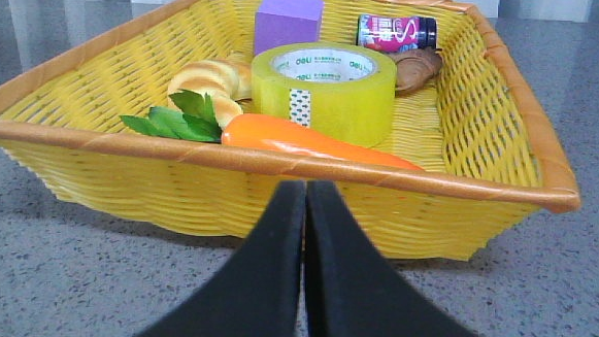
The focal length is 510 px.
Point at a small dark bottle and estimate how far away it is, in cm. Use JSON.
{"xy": [396, 32], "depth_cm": 50.7}
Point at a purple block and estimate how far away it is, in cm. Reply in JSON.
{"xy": [289, 23], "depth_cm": 47.2}
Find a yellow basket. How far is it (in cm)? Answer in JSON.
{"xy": [103, 148], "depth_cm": 22.7}
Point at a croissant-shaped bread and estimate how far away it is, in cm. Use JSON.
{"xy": [210, 81], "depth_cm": 37.4}
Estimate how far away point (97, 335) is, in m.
0.23
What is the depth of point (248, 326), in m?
0.06
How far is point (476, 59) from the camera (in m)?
0.42
